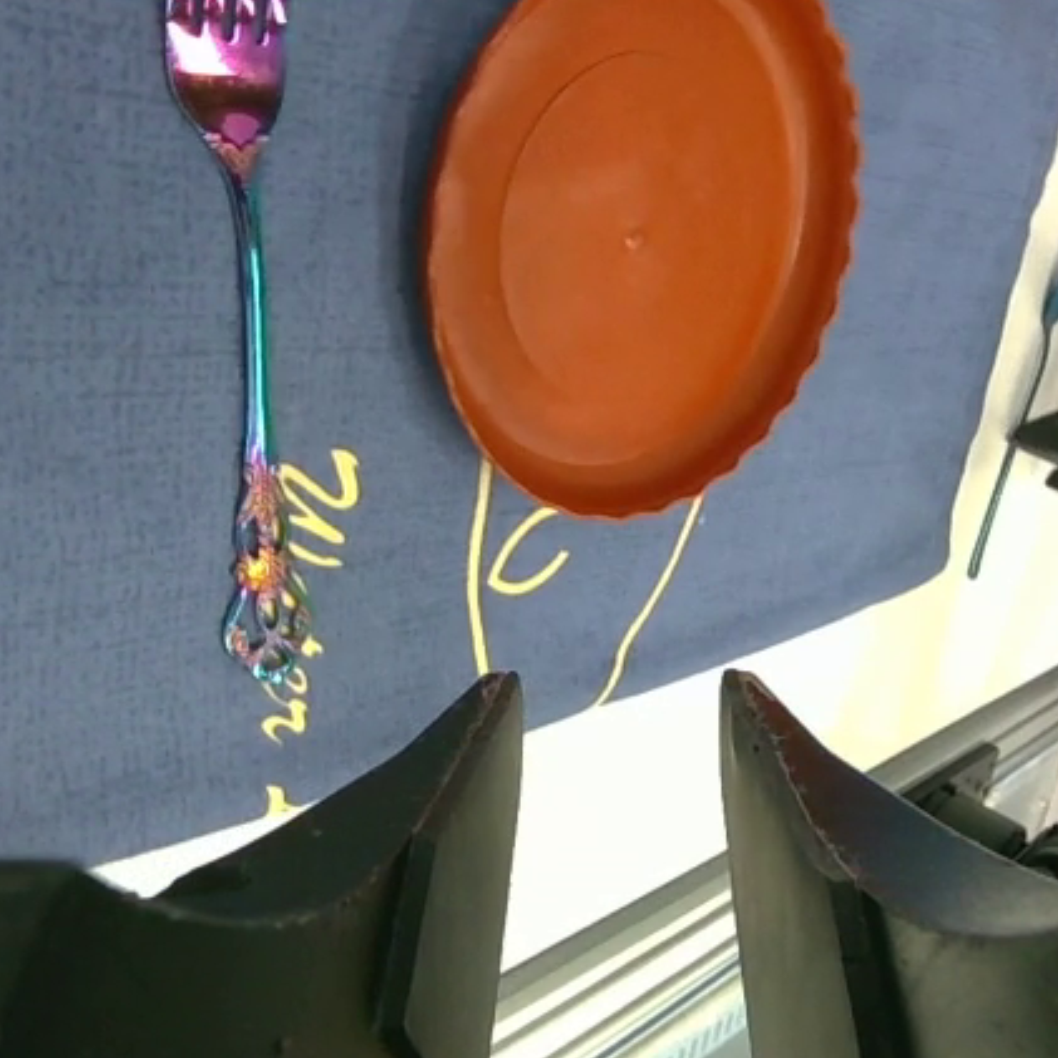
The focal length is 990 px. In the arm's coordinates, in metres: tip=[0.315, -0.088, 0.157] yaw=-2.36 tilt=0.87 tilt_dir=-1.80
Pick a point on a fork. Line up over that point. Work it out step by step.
Fork: at (227, 18)
Spot straight below the gripper: (215, 470)
Gap right in the picture ≈ 0.017 m
Gap up in the picture ≈ 0.098 m
Picture right, in the arm's axes = (cos(yaw), sin(yaw)) = (cos(-2.36), sin(-2.36)) = (-0.710, -0.704)
Picture up, in the arm's axes = (-sin(yaw), cos(yaw)) = (0.704, -0.710)
Move = gap right · picture right + gap up · picture up = 0.017 · (-0.710, -0.704) + 0.098 · (0.704, -0.710) = (0.057, -0.082) m
Target = tip + move = (0.315, -0.088) + (0.057, -0.082) = (0.372, -0.170) m
Length of the move = √(0.057² + (-0.082)²) = 0.100 m
Lined up already (within 0.02 m)? 0.100 ≥ 0.02, so no
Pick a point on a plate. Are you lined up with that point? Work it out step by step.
Plate: at (639, 224)
Spot straight below the gripper: (215, 470)
Gap right in the picture ≈ 0.142 m
Gap up in the picture ≈ 0.045 m
Picture right, in the arm's axes = (cos(yaw), sin(yaw)) = (cos(-2.36), sin(-2.36)) = (-0.710, -0.704)
Picture up, in the arm's axes = (-sin(yaw), cos(yaw)) = (0.704, -0.710)
Move = gap right · picture right + gap up · picture up = 0.142 · (-0.710, -0.704) + 0.045 · (0.704, -0.710) = (-0.069, -0.132) m
Target = tip + move = (0.315, -0.088) + (-0.069, -0.132) = (0.246, -0.220) m
Length of the move = √((-0.069)² + (-0.132)²) = 0.149 m
Lined up (within 0.02 m)? 0.149 ≥ 0.02, so no
